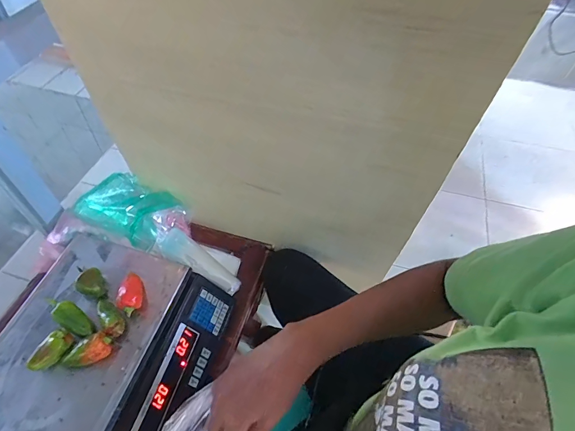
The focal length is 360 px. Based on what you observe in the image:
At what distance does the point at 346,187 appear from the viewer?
55.1cm

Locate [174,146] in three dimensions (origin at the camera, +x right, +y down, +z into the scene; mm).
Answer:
(-189, -116, 580)

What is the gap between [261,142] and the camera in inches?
20.49

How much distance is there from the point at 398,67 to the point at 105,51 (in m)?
0.370

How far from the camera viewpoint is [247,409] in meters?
0.346

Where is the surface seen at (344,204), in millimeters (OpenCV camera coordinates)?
(91, -18, 588)

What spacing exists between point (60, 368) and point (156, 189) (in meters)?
0.359

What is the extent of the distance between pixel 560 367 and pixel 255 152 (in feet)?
1.396

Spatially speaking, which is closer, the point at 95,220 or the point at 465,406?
the point at 465,406

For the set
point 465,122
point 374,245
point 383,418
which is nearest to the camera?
point 383,418

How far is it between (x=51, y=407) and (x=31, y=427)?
0.098 ft

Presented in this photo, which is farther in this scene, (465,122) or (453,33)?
(465,122)

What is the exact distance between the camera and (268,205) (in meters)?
0.650

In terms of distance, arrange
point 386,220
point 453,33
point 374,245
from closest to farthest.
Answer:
point 453,33 → point 386,220 → point 374,245

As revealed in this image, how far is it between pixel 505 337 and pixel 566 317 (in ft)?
0.135

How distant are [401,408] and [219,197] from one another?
0.482m

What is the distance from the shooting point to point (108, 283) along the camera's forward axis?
1.900ft

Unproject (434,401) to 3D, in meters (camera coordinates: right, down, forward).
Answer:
(0.105, 0.134, 0.265)

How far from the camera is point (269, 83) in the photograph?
429 mm

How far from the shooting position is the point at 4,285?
1.024 m

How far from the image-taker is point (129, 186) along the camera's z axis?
724 mm

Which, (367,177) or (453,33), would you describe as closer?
(453,33)

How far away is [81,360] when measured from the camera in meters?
0.478
